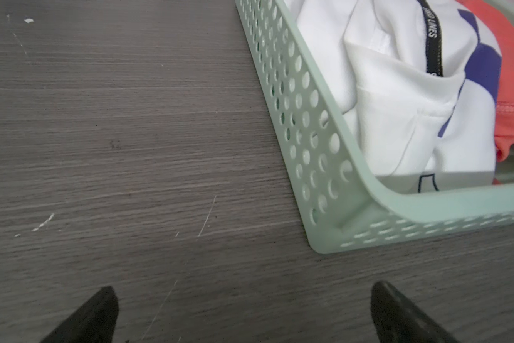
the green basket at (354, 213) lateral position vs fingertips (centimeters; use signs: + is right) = 4.6
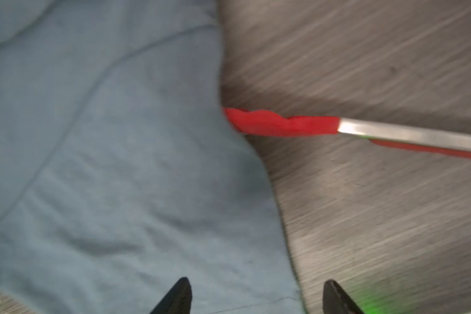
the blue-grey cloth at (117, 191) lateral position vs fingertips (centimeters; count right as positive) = -8.6
